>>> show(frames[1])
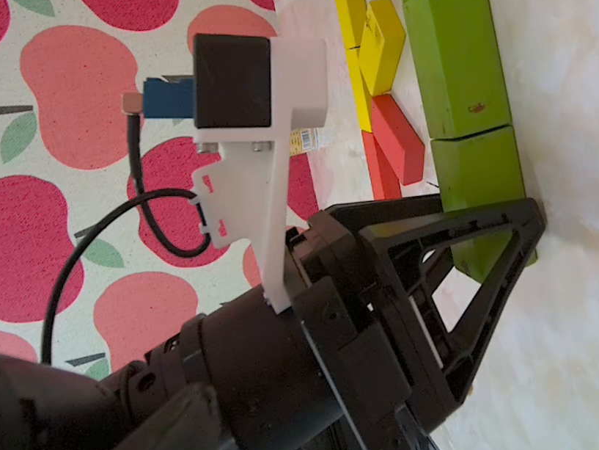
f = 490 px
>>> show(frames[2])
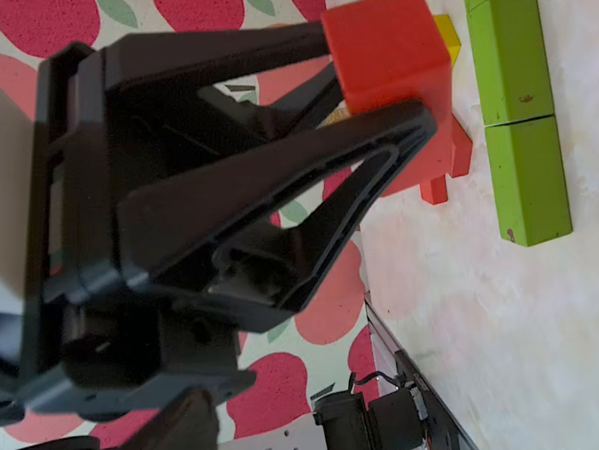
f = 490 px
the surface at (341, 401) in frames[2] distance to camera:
24 inches.
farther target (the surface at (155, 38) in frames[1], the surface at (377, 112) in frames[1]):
The surface at (155, 38) in frames[1].
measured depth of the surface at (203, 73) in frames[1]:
7 inches.
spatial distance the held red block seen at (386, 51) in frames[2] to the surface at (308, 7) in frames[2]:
30 inches.
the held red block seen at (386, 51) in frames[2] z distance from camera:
5 inches.
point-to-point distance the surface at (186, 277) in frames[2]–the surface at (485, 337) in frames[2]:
13 inches.
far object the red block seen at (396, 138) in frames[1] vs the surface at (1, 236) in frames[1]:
The surface at (1, 236) in frames[1].
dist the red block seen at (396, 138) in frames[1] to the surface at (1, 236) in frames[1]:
26 inches.
